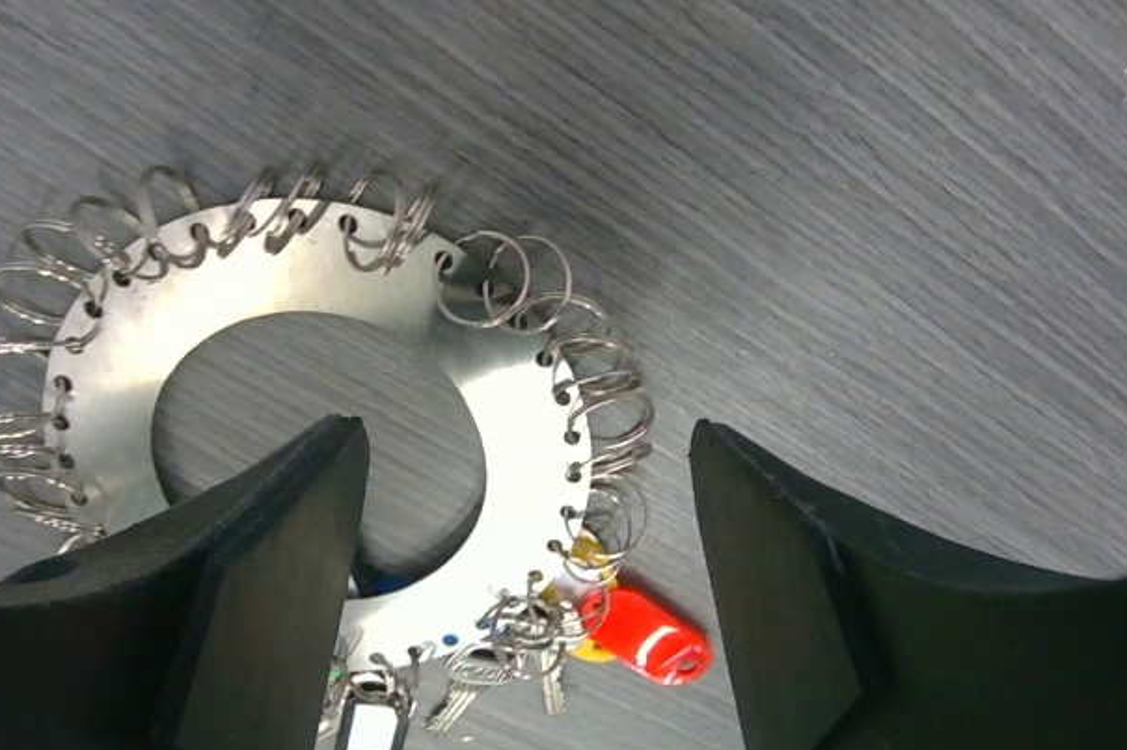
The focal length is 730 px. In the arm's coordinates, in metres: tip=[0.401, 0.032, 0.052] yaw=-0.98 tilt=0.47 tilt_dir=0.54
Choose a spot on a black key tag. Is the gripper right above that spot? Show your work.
Black key tag: at (375, 728)
Going straight down, the gripper lands at: (524, 364)
Error right in the picture ≈ -0.049 m
Error up in the picture ≈ -0.132 m
Picture right, in the arm's axes = (cos(yaw), sin(yaw)) = (cos(-0.98), sin(-0.98)) = (0.557, -0.830)
Picture up, in the arm's axes = (-sin(yaw), cos(yaw)) = (0.830, 0.557)
Move = error right × picture right + error up × picture up = -0.049 × (0.557, -0.830) + (-0.132) × (0.830, 0.557) = (-0.137, -0.033) m
New position = tip + move = (0.401, 0.032) + (-0.137, -0.033) = (0.264, -0.001) m
Length of the move = √((-0.137)² + (-0.033)²) = 0.141 m
Lined up (within 0.02 m)? 0.141 ≥ 0.02, so no
